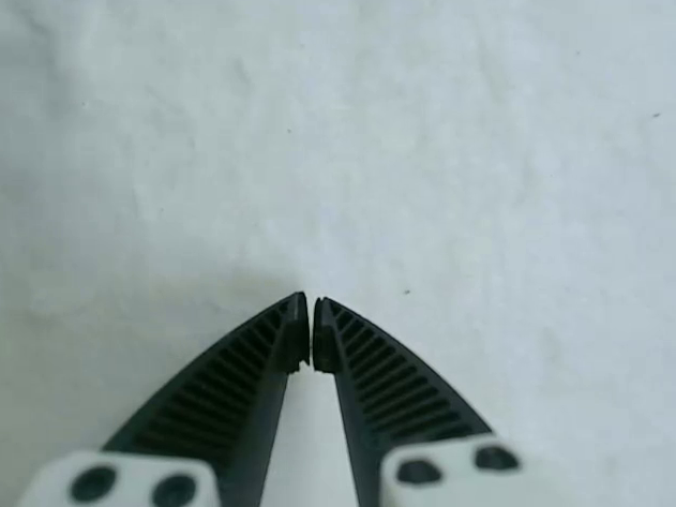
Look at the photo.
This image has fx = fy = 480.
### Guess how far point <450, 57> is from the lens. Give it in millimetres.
162 millimetres

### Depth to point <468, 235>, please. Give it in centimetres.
16.1 centimetres

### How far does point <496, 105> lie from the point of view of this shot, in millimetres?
164 millimetres

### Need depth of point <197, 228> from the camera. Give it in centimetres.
15.0 centimetres

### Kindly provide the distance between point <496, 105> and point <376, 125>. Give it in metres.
0.043 metres

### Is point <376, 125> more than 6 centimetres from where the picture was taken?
Yes

